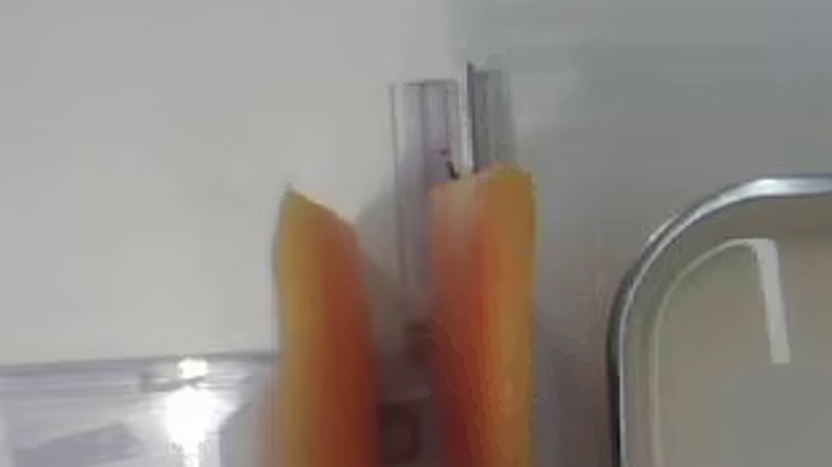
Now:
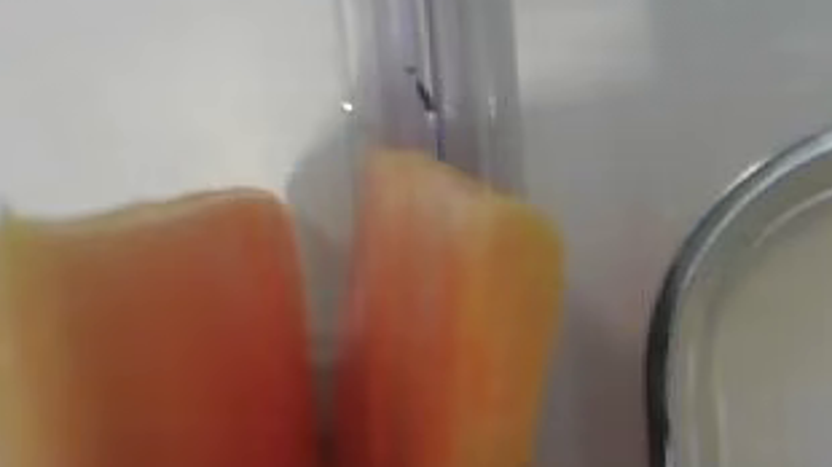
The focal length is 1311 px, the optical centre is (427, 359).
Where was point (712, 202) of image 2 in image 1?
[648, 247]
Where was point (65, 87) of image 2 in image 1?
[198, 155]
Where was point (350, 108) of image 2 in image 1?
[398, 180]
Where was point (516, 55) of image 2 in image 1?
[516, 142]
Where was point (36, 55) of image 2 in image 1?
[179, 132]
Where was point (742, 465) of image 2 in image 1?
[668, 435]
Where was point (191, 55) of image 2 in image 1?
[290, 135]
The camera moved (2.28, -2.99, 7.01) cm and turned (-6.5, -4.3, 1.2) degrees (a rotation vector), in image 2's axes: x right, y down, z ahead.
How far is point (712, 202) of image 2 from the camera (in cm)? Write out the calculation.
In image 1: (648, 247)
Lens distortion: small
Corrected for the turn = (648, 247) rotated by (6.5, 4.3, -1.2) degrees = (751, 86)
Parallax in y = 86 − 202 = -116 px
Pixels from centre = 86 − 359 = -273 px
Depth = (focal length × move down − pixels from centre × move ahead) / parallax = (1311 × (-2.99) − (-273) × 7.01) / (-116) = (-3919.89 − (-1913.73)) / (-116) = -2006.16 / (-116) = 17.3 cm
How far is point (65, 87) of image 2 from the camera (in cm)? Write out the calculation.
In image 1: (198, 155)
Lens distortion: small
Corrected for the turn = (198, 155) rotated by (6.5, 4.3, -1.2) degrees = (288, 6)
Parallax in x = 288 − 65 = 223 px
Pixels from centre = 288 − 427 = -139 px
Depth = (focal length × move right − pixels from centre × move ahead) / parallax = (1311 × 2.28 − (-139) × 7.01) / 223 = (2989.08 − (-974.39)) / 223 = 3963.47 / 223 = 17.8 cm
